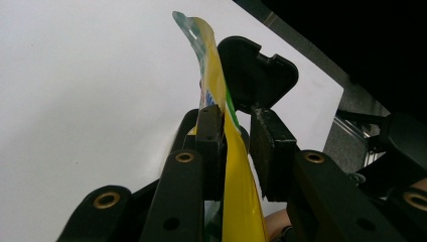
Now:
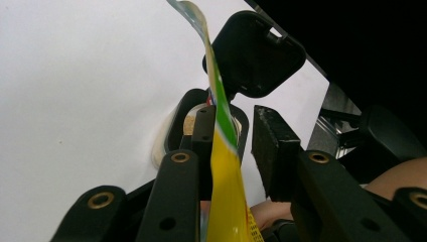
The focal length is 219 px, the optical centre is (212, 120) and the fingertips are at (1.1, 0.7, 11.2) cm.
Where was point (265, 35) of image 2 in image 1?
[255, 57]
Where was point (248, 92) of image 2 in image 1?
[247, 109]
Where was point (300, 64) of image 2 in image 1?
[294, 81]
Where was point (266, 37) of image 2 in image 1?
[256, 58]
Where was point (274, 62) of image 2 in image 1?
[268, 80]
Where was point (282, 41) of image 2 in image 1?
[272, 61]
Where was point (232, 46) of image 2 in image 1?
[225, 68]
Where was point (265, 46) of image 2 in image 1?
[256, 67]
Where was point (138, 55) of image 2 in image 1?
[146, 78]
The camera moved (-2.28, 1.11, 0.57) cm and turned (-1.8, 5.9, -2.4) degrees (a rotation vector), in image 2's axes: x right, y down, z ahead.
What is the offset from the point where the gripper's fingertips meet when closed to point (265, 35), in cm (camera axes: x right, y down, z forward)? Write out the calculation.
Same point in image 1: (255, 57)
Lens distortion: small
Corrected for the turn = (255, 57) rotated by (1.8, -5.9, 2.4) degrees = (235, 52)
Disparity in x = 235 - 265 = -30 px
Pixels from centre = 235 - 212 = 23 px
Depth = (focal length * move right - pixels from centre * move ahead) / disparity = (219 * (-2.28) - 23 * 0.57) / (-30) = (-499.32 - 13.11) / (-30) = -512.43 / (-30) = 17.1 cm
Right of the camera = (x - centre x) * depth / focal length = (265 - 212) * 17.1 / 219 = 4.1 cm
Down from the camera = (y - centre y) * depth / focal length = (35 - 120) * 17.1 / 219 = -6.6 cm
From the fingertips = (right, down, depth) - fingertips = (4.1, -6.6, 17.1) - (1.1, 0.7, 11.2) = (3.0, -7.3, 5.9) cm
Between the fingers? no
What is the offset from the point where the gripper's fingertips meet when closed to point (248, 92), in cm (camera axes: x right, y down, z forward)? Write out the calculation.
Same point in image 1: (247, 109)
Lens distortion: small
Corrected for the turn = (247, 109) rotated by (1.8, -5.9, 2.4) degrees = (225, 103)
Disparity in x = 225 - 248 = -23 px
Pixels from centre = 225 - 212 = 13 px
Depth = (focal length * move right - pixels from centre * move ahead) / disparity = (219 * (-2.28) - 13 * 0.57) / (-23) = (-499.32 - 7.41) / (-23) = -506.73 / (-23) = 22.0 cm
Right of the camera = (x - centre x) * depth / focal length = (248 - 212) * 22.0 / 219 = 3.6 cm
Down from the camera = (y - centre y) * depth / focal length = (92 - 120) * 22.0 / 219 = -2.8 cm
From the fingertips = (right, down, depth) - fingertips = (3.6, -2.8, 22.0) - (1.1, 0.7, 11.2) = (2.5, -3.5, 10.8) cm
Between the fingers? no
